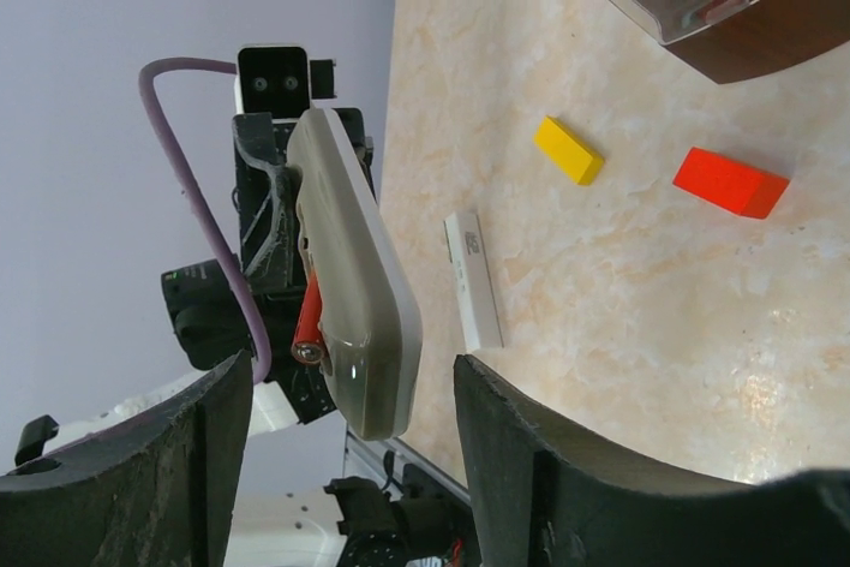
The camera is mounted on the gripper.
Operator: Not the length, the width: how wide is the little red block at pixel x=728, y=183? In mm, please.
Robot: Probably around 26 millimetres.
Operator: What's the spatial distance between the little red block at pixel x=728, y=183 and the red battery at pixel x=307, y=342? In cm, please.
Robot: I get 29 centimetres.
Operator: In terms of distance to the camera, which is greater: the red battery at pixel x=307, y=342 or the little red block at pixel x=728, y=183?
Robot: The little red block, I'd say.
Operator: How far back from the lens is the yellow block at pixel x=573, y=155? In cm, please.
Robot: Depth: 43 centimetres.
